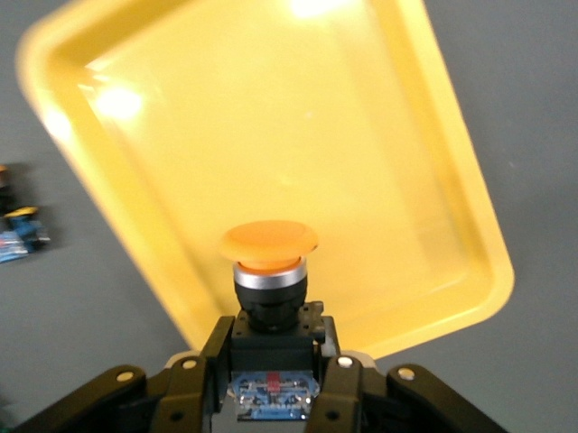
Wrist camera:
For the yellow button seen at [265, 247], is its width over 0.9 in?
yes

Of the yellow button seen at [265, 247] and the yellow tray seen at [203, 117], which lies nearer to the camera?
the yellow button

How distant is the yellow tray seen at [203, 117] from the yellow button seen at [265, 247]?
171 mm

